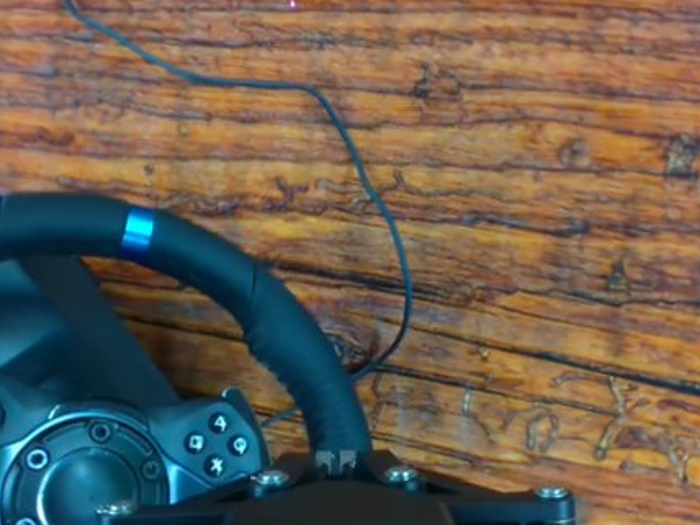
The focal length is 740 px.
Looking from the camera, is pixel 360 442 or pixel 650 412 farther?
pixel 650 412

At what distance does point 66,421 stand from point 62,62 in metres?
0.244

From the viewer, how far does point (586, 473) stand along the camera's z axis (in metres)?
0.453

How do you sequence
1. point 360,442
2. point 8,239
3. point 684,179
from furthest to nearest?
1. point 684,179
2. point 360,442
3. point 8,239

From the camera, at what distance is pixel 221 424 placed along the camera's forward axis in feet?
1.158

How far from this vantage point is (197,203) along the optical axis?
46.0cm

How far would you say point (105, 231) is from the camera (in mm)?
341

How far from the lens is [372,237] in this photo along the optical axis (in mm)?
451

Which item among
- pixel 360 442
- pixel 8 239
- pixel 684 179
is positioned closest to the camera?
pixel 8 239

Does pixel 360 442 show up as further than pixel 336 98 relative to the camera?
No

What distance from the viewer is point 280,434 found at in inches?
18.51

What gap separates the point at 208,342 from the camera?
0.470 m

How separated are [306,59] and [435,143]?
0.092 meters

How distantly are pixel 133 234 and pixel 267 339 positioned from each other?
0.084m

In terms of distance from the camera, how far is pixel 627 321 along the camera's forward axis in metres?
0.441

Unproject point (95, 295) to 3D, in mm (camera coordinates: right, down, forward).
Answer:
(-149, 19, 430)

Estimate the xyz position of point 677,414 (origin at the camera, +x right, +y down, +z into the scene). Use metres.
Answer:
(0.196, 0.091, 0.444)

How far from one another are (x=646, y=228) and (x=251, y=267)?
0.763 feet

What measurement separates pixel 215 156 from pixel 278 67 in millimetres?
66

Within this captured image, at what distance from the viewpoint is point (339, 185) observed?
45.0 cm

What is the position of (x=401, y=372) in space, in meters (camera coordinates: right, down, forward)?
(0.032, 0.068, 0.458)

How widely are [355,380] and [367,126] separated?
15.6cm

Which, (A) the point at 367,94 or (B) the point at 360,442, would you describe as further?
(A) the point at 367,94
